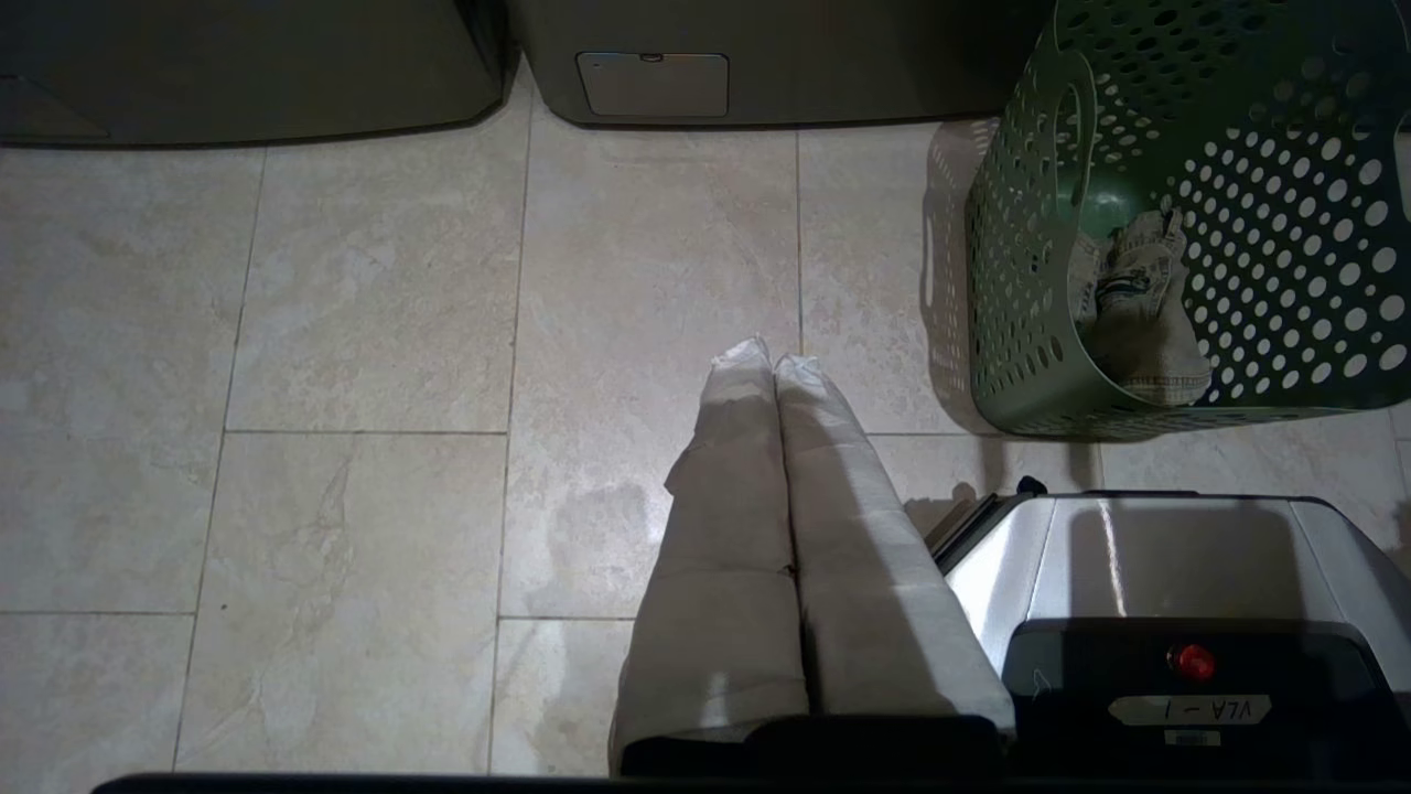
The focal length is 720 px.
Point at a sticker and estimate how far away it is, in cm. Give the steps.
Position in the image: (1143, 709)
Edges: (1108, 710), (1268, 710)
Span in the image = 1268 - 1108 = 160 px
Real span ~ 12.0 cm
Depth = focal length * real span / span in the image = 720 * 12.0 / 160 = 54.0 cm
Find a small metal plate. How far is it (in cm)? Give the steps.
Position in the image: (639, 84)
Edges: (583, 84), (727, 86)
Span in the image = sqrt((727 - 583)**2 + (86 - 84)**2) = 144 px
Real span ~ 16.7 cm
Depth = focal length * real span / span in the image = 720 * 16.7 / 144 = 83.5 cm
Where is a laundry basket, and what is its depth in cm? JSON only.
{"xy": [1213, 106], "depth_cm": 73.2}
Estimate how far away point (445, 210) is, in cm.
90.9
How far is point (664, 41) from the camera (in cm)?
74.1
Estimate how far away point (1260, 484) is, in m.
0.83
